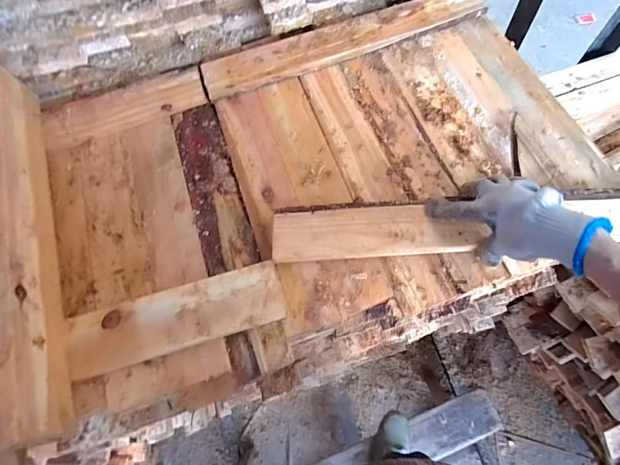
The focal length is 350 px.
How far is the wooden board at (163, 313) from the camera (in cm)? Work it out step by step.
Edges: (68, 352), (281, 288)
Real size ≈ 27.2 cm
Size in pixels = √((281 - 68)² + (352 - 288)²) = 222 px
Depth = focal length × real size / size in pixels = 350 × 27.2 / 222 = 42.9 cm
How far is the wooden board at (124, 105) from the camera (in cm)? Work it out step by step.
Edges: (43, 134), (201, 83)
Real size ≈ 26.5 cm
Size in pixels = √((201 - 43)² + (134 - 83)²) = 166 px
Depth = focal length × real size / size in pixels = 350 × 26.5 / 166 = 55.9 cm
